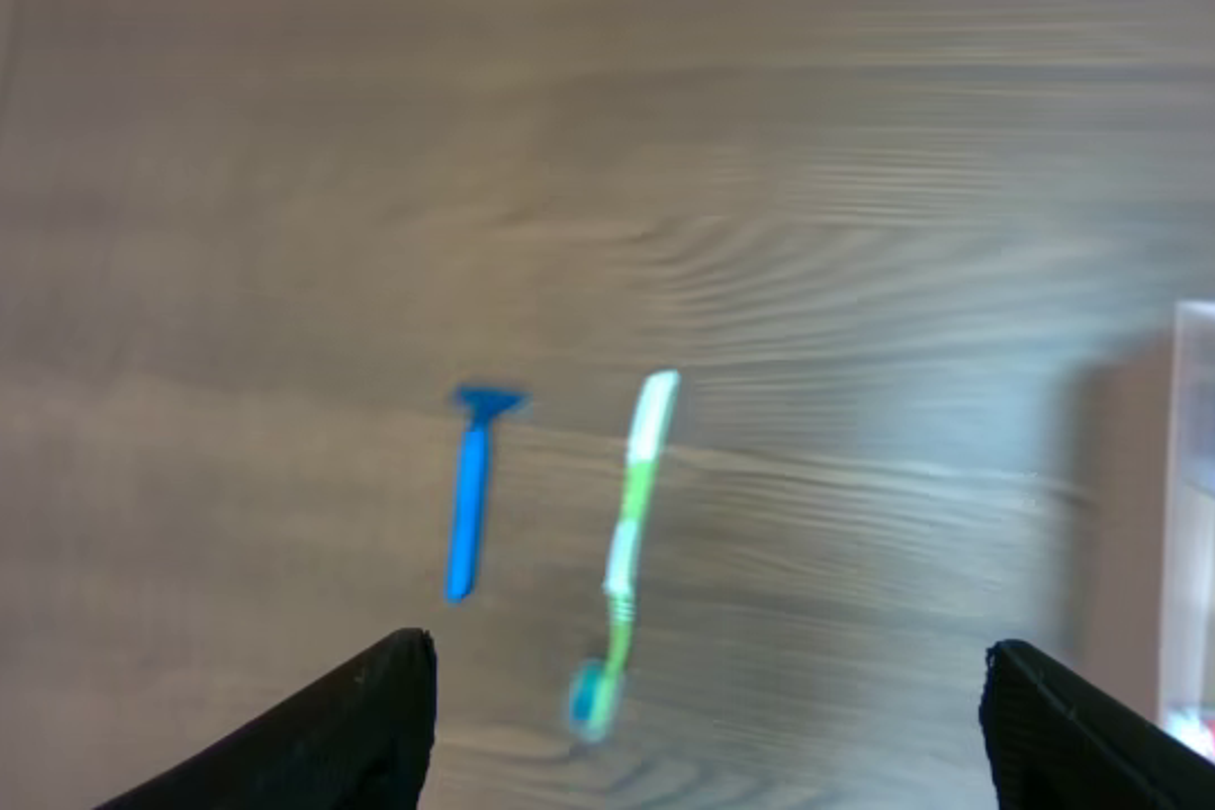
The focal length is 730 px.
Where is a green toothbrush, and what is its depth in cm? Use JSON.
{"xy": [595, 694], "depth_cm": 38.0}
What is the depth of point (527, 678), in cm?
38.9
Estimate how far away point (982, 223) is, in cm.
37.2
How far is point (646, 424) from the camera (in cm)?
38.7
